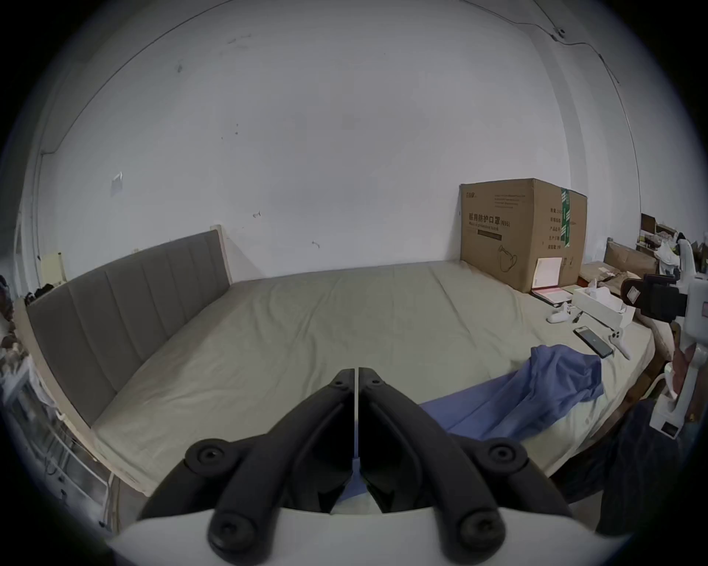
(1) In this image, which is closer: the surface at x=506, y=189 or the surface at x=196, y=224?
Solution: surface at x=506, y=189
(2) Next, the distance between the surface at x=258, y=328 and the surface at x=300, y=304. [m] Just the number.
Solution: 0.21
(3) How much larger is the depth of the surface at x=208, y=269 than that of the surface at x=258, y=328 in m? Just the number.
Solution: 0.28
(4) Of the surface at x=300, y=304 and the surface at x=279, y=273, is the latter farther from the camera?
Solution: Yes.
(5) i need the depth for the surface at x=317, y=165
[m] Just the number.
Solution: 1.04
